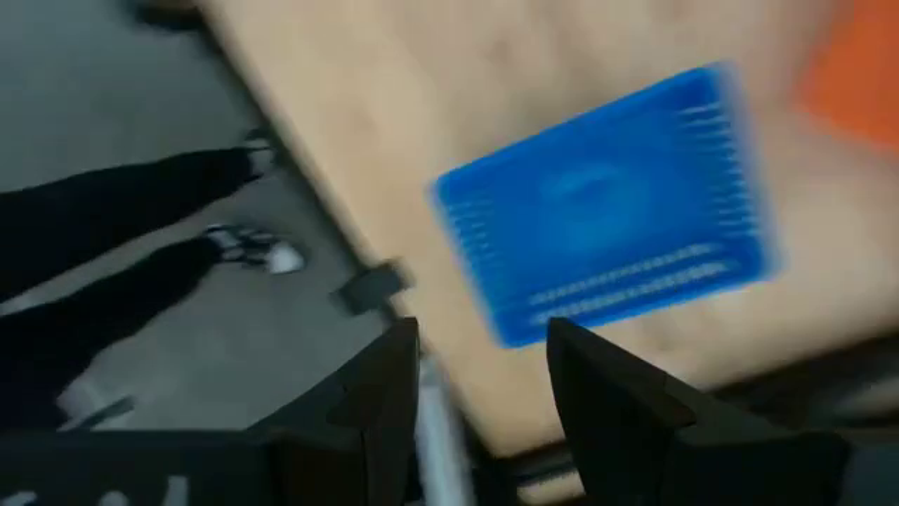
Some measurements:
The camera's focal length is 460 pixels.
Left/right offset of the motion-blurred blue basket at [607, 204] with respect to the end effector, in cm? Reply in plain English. The lateral move that lines the hand up with the motion-blurred blue basket is 9.1 cm right.
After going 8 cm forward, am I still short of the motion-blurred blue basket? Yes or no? Yes
